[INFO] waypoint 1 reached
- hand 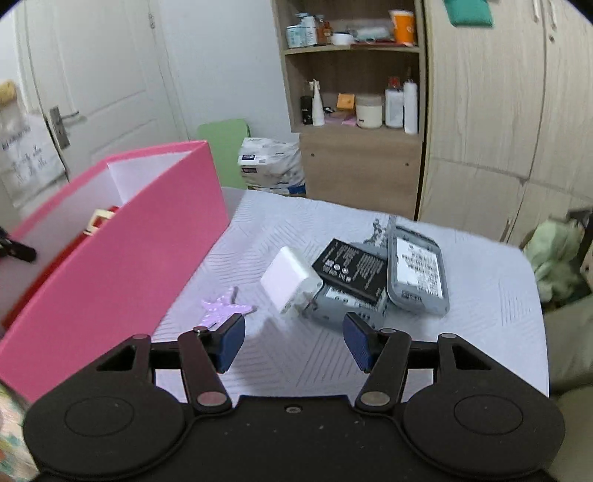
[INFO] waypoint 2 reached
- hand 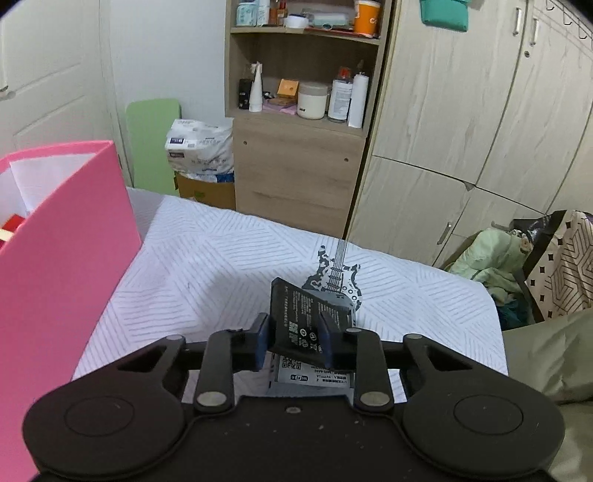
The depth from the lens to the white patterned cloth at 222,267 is 0.240 metres.
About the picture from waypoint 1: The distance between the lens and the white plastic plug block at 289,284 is 0.210 metres.
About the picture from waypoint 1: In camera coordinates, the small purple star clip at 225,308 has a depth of 0.232 metres.
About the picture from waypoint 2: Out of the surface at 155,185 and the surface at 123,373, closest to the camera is the surface at 123,373.
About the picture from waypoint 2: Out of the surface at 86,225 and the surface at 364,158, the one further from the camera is the surface at 364,158.
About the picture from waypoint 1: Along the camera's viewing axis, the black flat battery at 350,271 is 0.231 metres out.
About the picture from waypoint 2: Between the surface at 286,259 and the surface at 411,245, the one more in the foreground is the surface at 286,259.
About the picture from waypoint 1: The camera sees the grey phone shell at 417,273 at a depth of 0.219 metres.
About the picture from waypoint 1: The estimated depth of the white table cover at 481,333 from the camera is 0.185 metres.
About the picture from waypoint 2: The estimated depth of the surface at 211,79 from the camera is 1.056 metres.
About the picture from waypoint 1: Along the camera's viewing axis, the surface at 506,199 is 0.739 metres out.
